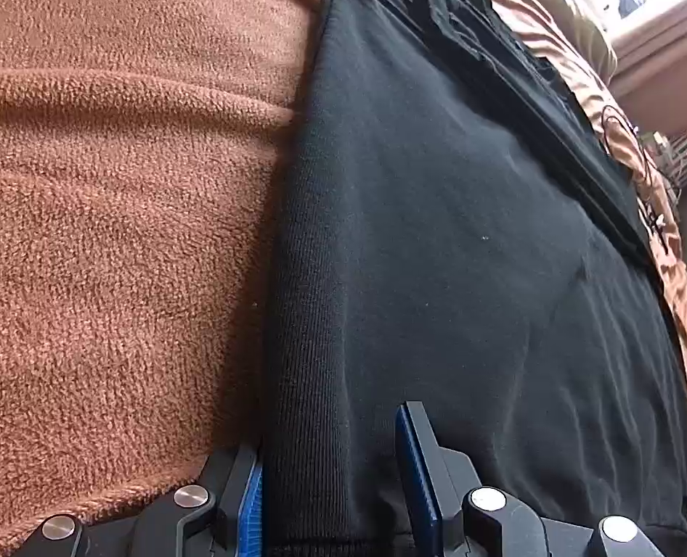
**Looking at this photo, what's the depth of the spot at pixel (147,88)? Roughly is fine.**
Approx. 0.12 m.

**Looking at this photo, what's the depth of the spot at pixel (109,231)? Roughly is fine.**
Approx. 0.10 m.

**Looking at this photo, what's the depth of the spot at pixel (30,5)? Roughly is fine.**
Approx. 0.11 m.

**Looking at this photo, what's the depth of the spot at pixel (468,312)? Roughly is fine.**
Approx. 0.17 m.

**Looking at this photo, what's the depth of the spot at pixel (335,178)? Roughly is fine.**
Approx. 0.15 m.

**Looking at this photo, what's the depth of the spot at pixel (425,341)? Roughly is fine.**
Approx. 0.15 m.

